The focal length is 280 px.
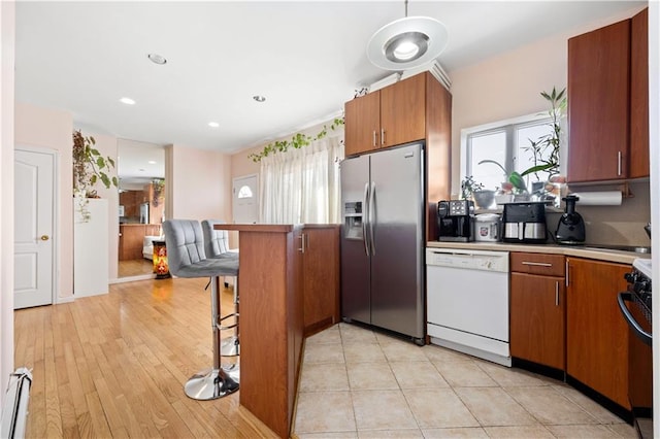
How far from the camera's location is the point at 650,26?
70cm

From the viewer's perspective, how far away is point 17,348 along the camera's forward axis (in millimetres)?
2342

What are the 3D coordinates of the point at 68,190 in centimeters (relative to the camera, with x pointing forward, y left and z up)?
(390, 362, 41)

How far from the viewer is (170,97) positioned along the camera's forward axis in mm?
3414

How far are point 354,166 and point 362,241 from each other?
0.76m

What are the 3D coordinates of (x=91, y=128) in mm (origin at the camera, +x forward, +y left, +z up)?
(4453, 3776, 1444)

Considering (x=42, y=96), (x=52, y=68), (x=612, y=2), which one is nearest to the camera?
(x=612, y=2)

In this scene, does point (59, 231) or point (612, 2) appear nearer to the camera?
point (612, 2)

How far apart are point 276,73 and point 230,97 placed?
0.87m

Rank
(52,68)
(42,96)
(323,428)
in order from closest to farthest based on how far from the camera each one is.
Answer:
(323,428) < (52,68) < (42,96)

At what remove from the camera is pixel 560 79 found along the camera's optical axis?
2303 mm

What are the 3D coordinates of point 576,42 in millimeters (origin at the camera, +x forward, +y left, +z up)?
(1901, -1668, 1194)

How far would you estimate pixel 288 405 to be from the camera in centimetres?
140

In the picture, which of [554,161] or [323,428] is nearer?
[323,428]

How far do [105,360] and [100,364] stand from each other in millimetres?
63

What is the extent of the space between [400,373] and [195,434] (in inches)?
51.1

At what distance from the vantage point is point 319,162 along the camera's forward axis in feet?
13.3

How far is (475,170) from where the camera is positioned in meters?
2.77

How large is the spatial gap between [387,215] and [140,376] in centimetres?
224

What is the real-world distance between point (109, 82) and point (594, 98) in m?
4.32

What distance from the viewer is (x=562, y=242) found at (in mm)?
2061

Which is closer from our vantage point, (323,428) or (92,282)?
(323,428)

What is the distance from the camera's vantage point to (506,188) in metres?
2.45
